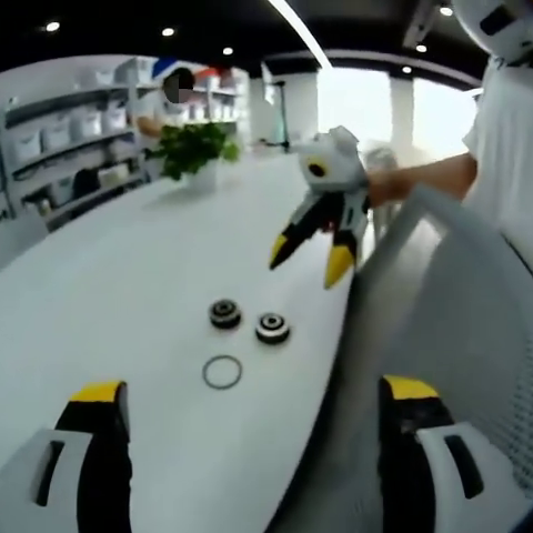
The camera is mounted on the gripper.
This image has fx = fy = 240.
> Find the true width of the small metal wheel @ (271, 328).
roughly 40mm
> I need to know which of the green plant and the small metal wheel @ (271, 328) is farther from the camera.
the green plant
